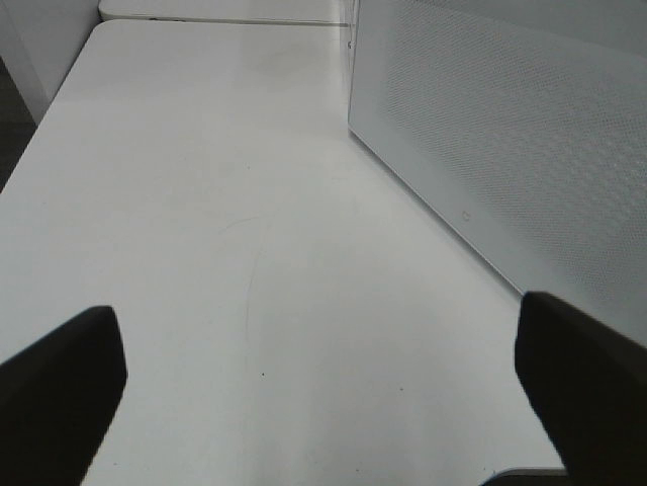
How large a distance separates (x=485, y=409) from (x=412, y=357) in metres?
0.061

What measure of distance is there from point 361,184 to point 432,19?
17.5 centimetres

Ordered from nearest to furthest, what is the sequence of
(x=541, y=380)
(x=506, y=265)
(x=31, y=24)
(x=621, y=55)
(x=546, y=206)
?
(x=541, y=380)
(x=621, y=55)
(x=546, y=206)
(x=506, y=265)
(x=31, y=24)

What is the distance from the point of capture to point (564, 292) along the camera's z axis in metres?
0.372

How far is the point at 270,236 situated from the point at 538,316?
363 mm

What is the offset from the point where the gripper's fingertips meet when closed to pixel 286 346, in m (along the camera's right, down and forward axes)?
(-0.027, 0.066, 0.267)

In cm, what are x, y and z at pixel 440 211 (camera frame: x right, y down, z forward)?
(11.3, -0.9, 47.4)

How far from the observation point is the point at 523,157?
14.03 inches

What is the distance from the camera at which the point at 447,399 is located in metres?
0.363

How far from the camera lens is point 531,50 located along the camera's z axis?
0.318 meters

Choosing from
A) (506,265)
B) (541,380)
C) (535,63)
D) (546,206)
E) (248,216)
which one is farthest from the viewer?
(248,216)

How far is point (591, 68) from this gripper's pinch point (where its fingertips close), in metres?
0.257

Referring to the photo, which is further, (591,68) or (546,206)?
(546,206)

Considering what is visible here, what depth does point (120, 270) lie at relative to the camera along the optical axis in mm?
433

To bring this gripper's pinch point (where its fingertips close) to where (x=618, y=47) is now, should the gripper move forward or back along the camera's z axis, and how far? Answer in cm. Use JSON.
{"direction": "forward", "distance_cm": 15.0}

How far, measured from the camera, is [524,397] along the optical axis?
14.36 inches

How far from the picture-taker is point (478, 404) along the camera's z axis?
1.183 ft

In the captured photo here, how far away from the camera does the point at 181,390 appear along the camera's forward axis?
365 millimetres

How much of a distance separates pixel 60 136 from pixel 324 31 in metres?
0.370

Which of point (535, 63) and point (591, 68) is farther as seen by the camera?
point (535, 63)

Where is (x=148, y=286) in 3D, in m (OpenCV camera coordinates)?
(-0.147, 0.055, 0.423)

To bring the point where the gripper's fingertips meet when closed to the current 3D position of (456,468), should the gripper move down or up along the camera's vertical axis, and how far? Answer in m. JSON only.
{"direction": "down", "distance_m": 0.131}

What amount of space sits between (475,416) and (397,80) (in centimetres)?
28.2

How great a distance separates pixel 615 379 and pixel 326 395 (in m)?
0.298

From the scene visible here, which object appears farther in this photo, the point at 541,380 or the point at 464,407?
the point at 464,407

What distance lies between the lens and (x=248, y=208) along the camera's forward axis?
48.4 cm

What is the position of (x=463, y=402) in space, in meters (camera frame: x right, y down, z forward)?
(0.102, 0.130, 0.362)
